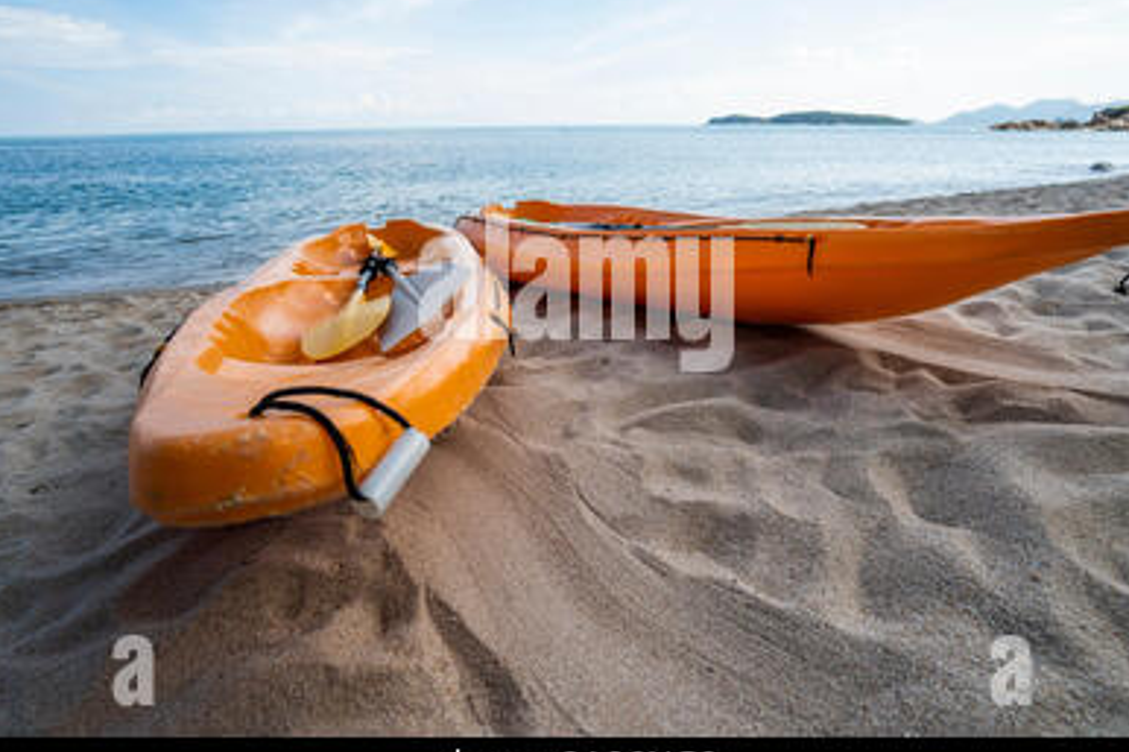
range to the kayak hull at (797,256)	2.62 m
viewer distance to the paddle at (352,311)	2.46 m
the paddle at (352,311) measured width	0.15 m
